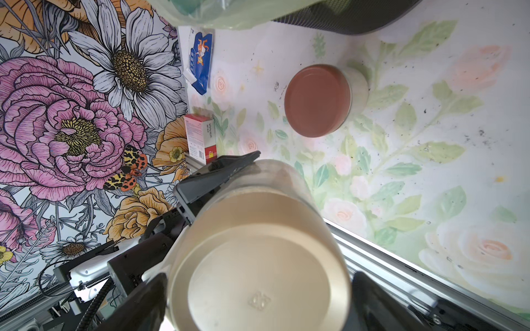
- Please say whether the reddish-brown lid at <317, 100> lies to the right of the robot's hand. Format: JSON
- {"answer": true}
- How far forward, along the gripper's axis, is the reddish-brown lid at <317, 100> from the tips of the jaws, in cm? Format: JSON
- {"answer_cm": 17.9}
